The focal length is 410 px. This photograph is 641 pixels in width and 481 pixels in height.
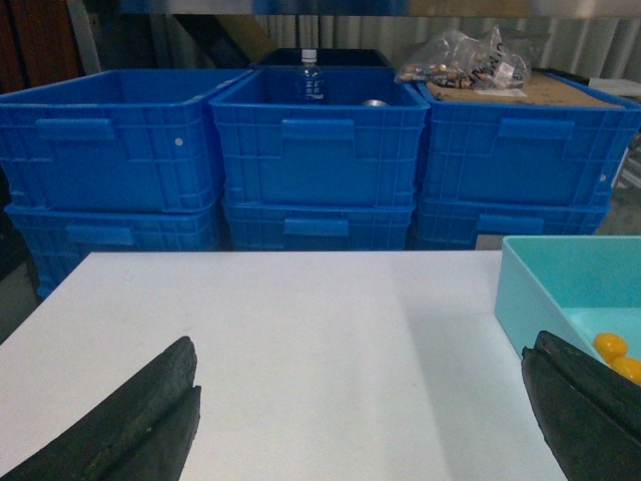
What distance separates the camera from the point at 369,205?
2.097 ft

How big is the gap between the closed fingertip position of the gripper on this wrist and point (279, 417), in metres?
0.302

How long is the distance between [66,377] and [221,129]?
368 millimetres

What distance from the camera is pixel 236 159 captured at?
606 mm

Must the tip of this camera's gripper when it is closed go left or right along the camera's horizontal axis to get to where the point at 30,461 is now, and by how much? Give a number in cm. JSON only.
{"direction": "left", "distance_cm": 5.5}

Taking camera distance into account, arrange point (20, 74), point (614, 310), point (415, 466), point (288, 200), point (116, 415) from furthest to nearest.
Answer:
point (20, 74), point (288, 200), point (614, 310), point (415, 466), point (116, 415)

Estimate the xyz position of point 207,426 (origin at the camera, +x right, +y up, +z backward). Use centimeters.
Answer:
(-10.9, -15.7, -36.0)

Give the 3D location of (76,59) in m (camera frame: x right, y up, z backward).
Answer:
(-0.545, 0.411, -0.865)

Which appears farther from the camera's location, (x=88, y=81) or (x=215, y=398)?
(x=88, y=81)

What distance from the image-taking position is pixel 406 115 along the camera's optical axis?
0.565 metres

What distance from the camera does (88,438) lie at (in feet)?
0.218

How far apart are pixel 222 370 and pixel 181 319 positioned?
106mm

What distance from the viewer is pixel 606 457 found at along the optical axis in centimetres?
7.8

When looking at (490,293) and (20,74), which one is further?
(20,74)

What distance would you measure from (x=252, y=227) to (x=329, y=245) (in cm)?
12.8

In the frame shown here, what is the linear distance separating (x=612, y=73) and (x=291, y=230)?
7.003ft

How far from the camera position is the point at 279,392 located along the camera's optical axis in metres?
0.392

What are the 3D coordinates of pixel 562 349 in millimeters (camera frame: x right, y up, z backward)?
(52, -22, -89)

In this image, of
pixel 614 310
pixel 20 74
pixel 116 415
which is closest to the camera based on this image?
pixel 116 415

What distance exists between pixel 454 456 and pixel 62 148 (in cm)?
60.8

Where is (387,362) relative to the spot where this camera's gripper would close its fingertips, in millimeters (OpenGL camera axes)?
(51, -96, -327)

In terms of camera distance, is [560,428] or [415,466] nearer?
[560,428]

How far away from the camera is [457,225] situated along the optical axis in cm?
68.8

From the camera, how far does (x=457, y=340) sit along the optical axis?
0.454 meters

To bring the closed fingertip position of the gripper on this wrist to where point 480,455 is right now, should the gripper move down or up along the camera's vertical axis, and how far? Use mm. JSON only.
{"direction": "down", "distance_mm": 148}

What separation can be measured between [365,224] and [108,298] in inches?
14.98

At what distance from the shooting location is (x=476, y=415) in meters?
0.368
